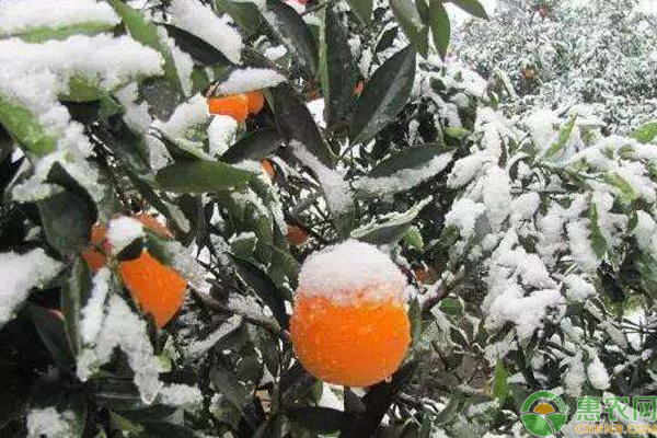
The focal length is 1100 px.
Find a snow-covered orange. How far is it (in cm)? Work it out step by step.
Location: (350, 315)
Opposite edges: (348, 241), (353, 385)
Apparent size = √((353 - 348)² + (385 - 241)²) = 144 px
Actual size ≈ 8.9 cm
Distance from the camera = focal length · actual size / apparent size = 1100 · 8.9 / 144 = 68.0 cm
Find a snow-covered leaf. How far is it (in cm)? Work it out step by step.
Location: (383, 95)
Opposite edges: (355, 142), (413, 48)
Apparent size = √((413 - 355)² + (142 - 48)²) = 110 px
Actual size ≈ 7.1 cm
Distance from the camera = focal length · actual size / apparent size = 1100 · 7.1 / 110 = 71.0 cm
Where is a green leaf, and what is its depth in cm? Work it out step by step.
Location: (336, 70)
Opposite edges: (332, 7), (341, 127)
Apparent size = √((341 - 332)² + (127 - 7)²) = 120 px
Actual size ≈ 7.5 cm
Distance from the camera = focal length · actual size / apparent size = 1100 · 7.5 / 120 = 68.8 cm
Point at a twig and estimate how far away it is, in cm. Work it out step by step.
Location: (242, 313)
Opposite edges: (192, 291), (288, 335)
Apparent size = √((288 - 192)² + (335 - 291)²) = 106 px
Actual size ≈ 7.8 cm
Distance from the camera = focal length · actual size / apparent size = 1100 · 7.8 / 106 = 80.9 cm
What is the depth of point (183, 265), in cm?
55.2
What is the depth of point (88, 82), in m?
0.514
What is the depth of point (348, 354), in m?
0.662
